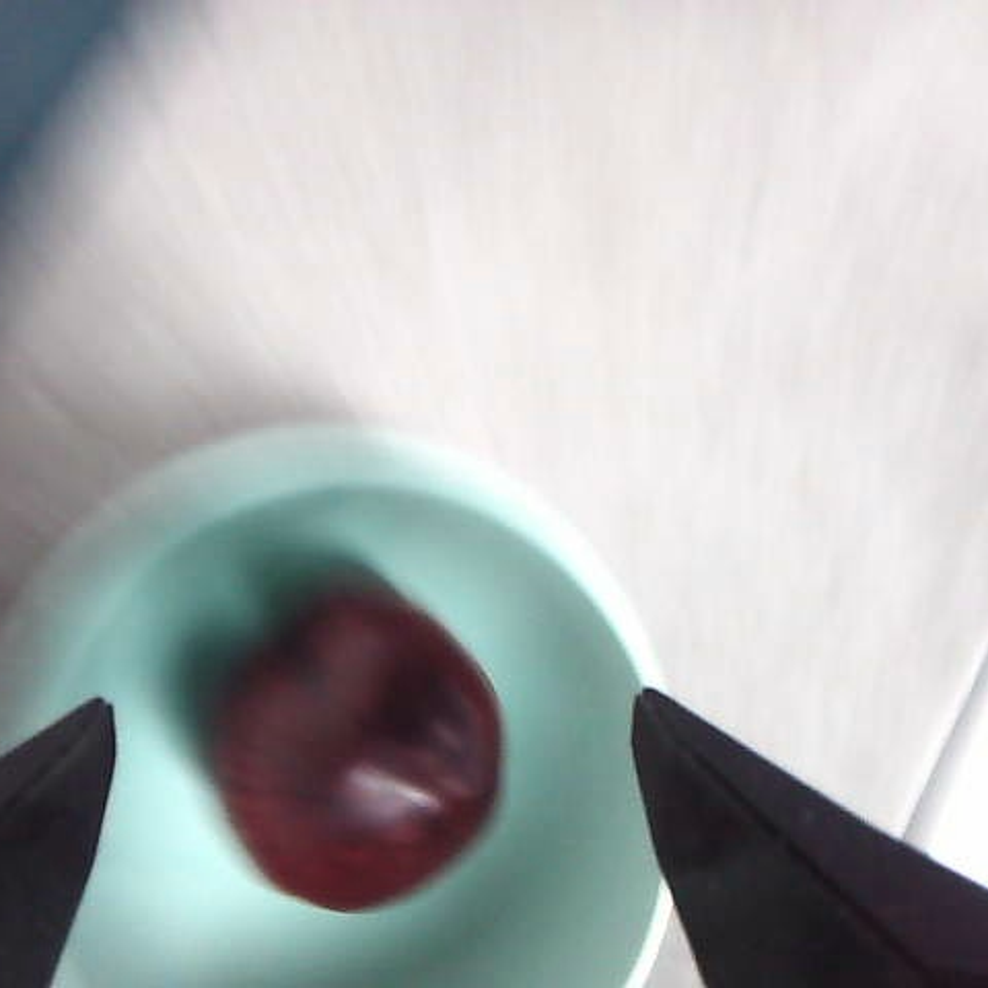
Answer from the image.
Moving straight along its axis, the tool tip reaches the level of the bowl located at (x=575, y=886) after 1.9 in.
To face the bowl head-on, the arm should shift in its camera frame down.
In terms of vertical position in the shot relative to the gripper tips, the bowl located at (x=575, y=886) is further down.
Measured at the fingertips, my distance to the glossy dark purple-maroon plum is 1.9 in.
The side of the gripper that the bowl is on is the right.
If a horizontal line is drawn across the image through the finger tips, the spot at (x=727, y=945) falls below it.
